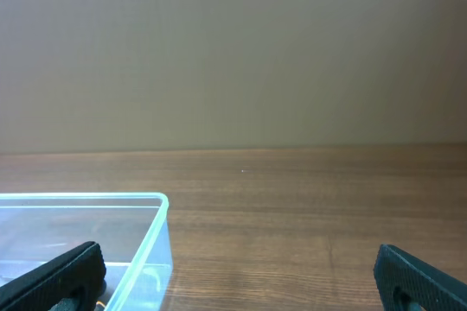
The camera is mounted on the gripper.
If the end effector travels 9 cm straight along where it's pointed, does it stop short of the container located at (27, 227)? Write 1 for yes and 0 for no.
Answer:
1
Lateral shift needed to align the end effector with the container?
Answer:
26.1 cm left
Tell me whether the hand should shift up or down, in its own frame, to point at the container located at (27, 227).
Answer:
down
